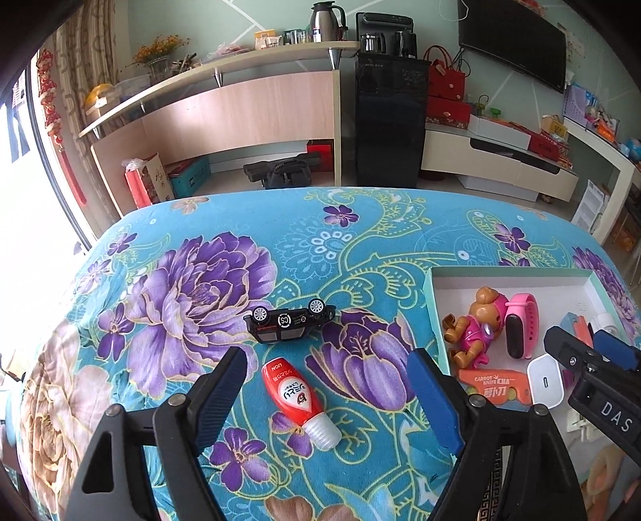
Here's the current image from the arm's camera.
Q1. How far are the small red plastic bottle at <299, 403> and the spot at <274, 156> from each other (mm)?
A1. approx 1544 millimeters

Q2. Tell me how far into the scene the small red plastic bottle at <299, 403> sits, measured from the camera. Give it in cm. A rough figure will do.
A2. Maybe 15 centimeters.

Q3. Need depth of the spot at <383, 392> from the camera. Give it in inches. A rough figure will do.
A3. Somewhere near 7 inches.

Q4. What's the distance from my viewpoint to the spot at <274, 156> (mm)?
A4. Looks like 1385 millimeters.

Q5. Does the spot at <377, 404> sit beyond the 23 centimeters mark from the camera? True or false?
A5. false

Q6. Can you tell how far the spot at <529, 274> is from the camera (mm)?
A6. Roughly 205 millimeters.

